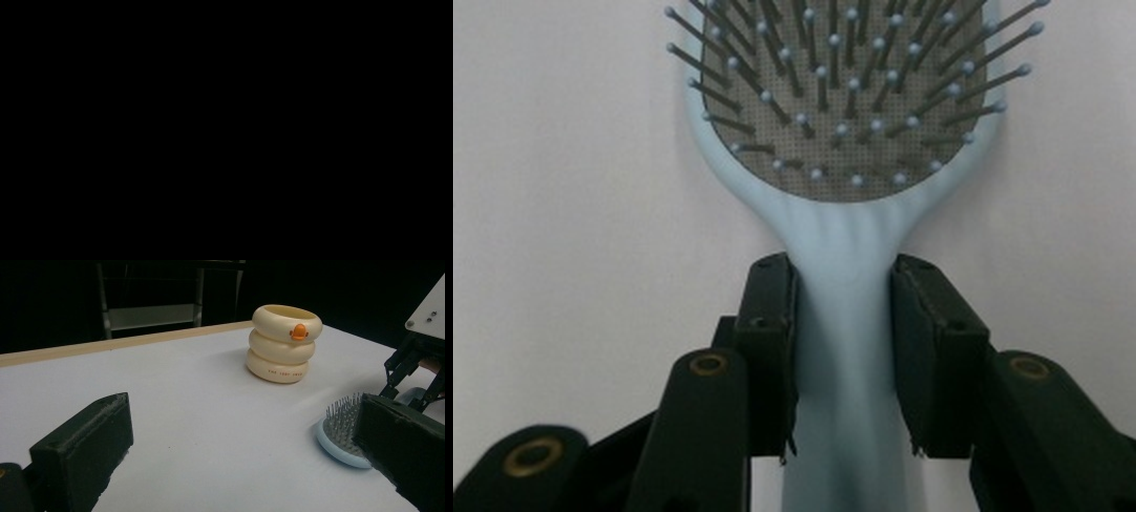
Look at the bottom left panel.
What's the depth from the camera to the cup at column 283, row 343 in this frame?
I'd estimate 317 millimetres.

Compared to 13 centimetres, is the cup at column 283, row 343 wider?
No.

